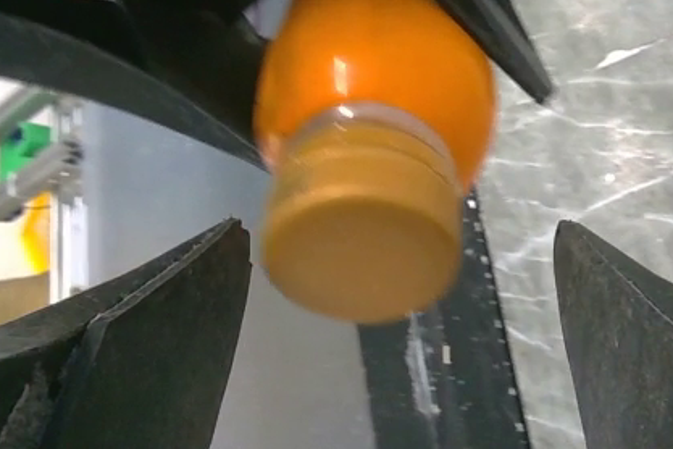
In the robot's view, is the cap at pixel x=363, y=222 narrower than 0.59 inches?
No
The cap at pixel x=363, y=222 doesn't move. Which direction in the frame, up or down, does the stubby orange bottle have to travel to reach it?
down
